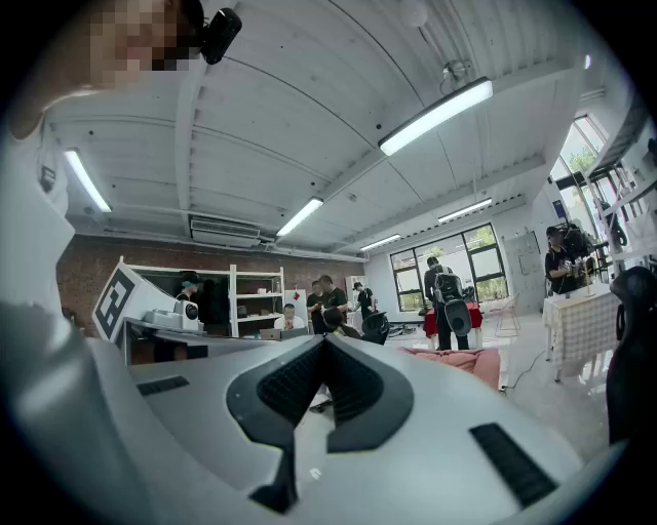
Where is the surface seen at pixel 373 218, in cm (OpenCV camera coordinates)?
(103.2, -97.4, 343.7)

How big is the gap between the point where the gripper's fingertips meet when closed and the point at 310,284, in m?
4.33

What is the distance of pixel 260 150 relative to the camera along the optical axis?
1.44 m

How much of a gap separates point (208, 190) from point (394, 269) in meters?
5.75

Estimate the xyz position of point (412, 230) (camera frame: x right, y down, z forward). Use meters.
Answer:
(2.554, -0.940, 4.346)

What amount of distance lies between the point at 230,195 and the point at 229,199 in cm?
12.1

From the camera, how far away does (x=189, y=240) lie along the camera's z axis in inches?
100.89

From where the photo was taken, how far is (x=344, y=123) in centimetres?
125.4

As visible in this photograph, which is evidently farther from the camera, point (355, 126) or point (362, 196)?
point (362, 196)

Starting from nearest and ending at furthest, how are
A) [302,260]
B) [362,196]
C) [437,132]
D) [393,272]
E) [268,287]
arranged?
[437,132], [362,196], [268,287], [302,260], [393,272]

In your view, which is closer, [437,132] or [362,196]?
[437,132]

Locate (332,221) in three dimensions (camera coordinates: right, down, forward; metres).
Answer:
(0.078, -0.870, 3.386)

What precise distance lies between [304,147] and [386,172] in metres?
1.23

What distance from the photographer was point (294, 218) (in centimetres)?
229.9

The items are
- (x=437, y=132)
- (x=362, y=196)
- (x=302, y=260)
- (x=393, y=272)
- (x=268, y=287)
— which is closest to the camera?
(x=437, y=132)

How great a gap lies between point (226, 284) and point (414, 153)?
12.451 ft

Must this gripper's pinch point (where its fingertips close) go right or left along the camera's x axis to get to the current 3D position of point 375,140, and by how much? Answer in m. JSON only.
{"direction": "right", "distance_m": 0.543}

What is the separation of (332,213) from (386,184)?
1203 mm

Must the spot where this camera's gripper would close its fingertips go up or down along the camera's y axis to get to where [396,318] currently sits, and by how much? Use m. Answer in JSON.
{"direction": "down", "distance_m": 1.990}

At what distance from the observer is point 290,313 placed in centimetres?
227.7

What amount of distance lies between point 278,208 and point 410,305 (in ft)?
16.71

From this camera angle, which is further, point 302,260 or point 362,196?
point 302,260

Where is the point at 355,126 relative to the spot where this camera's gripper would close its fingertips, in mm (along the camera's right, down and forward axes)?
(288, -1447, 1185)

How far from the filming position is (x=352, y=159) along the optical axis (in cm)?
174.6

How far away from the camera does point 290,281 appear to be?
396.9 cm

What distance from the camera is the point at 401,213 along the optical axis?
3232mm

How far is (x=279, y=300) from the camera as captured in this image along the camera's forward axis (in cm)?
321.3
